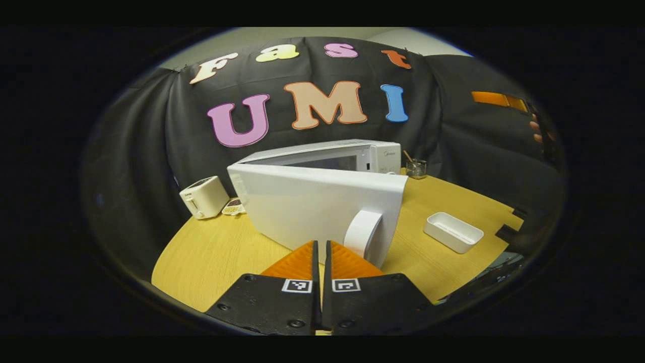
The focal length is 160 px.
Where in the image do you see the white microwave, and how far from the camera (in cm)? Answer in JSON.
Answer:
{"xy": [327, 150], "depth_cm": 36.4}

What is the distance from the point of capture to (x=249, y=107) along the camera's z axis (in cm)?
56.7

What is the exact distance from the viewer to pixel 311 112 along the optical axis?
0.63 metres

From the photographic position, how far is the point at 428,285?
179 mm

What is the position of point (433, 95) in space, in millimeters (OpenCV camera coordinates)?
(614, -560, 591)

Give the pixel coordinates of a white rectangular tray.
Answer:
[452, 232]

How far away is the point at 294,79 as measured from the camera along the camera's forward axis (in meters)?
0.56

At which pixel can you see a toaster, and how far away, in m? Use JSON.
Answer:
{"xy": [203, 196], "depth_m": 0.472}

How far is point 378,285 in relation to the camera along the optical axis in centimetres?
6.7

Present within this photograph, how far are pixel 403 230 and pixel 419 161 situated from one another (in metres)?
0.45

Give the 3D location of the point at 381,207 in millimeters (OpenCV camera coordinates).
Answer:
(54, 24, 139)

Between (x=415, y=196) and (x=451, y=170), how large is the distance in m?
0.51

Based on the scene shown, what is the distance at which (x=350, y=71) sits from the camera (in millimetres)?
575

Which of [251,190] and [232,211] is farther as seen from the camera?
[232,211]

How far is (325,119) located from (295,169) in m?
0.54

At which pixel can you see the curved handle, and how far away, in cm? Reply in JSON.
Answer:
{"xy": [361, 233], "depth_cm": 13.6}

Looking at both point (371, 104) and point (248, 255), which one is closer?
point (248, 255)

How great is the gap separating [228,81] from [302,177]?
73.2 cm

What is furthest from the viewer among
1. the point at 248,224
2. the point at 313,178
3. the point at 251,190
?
the point at 248,224

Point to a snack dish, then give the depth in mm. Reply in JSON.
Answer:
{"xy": [233, 206], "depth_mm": 586}

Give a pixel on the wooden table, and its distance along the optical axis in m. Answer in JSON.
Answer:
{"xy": [227, 247], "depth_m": 0.358}

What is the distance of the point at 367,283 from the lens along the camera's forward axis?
0.229 ft

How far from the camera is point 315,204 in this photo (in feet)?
0.62
